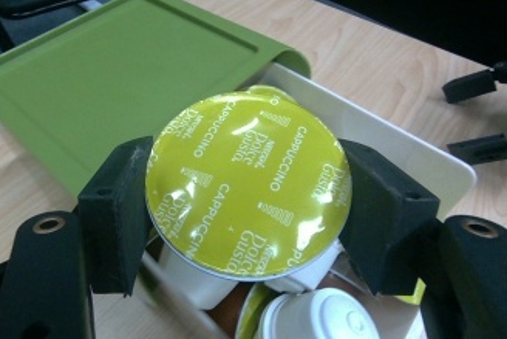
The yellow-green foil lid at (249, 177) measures 1.9 inches across.
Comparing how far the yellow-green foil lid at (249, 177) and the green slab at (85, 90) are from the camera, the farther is the green slab.
